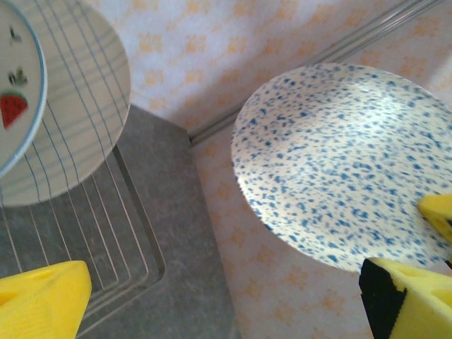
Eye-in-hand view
In a straight line, is the speckled plate seen at <346, 162> within 410 mm of where the gripper's fingertips are?
Yes.
Is the claw right of the fruit plate seen at <14, 92>?
Yes.
Is the direct distance between the plaid plate seen at <78, 106> and the gripper's fingertips over 640 mm?
No.
